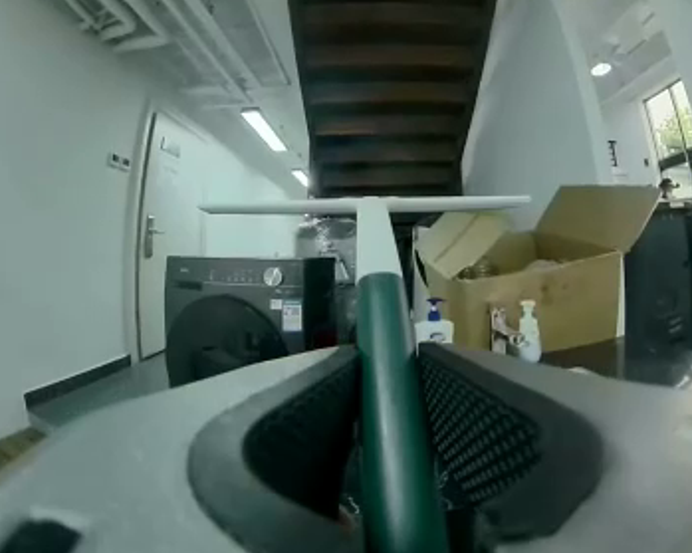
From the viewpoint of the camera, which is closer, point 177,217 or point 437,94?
point 437,94

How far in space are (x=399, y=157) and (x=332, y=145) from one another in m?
0.562

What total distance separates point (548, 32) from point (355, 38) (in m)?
1.142

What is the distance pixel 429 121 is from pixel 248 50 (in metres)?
1.617

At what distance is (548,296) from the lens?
732mm

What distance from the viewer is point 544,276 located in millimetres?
723

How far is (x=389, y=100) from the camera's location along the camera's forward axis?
1.768 meters

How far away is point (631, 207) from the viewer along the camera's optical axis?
2.328ft

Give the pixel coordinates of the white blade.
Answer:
(367, 211)

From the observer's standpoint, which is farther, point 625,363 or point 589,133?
point 589,133

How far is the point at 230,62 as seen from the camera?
1.919 meters

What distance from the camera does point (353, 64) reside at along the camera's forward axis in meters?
1.556

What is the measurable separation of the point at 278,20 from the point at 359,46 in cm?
55.4

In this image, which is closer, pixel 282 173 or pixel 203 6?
pixel 203 6

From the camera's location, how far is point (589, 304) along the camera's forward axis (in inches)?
28.60

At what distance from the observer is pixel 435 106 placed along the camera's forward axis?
1.877m

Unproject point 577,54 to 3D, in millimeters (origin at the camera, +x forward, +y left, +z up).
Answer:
(844, -1028, 935)

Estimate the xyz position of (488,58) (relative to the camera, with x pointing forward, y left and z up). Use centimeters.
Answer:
(161.9, -102.3, 153.8)
